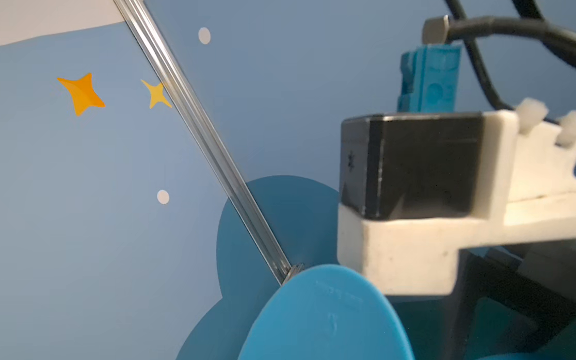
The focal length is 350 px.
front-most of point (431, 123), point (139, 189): point (431, 123)
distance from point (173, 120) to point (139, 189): 16.3 cm
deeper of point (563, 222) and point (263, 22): point (263, 22)
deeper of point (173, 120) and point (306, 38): point (173, 120)
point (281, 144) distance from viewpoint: 69.9 cm
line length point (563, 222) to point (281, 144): 61.7 cm
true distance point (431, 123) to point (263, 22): 57.4 cm
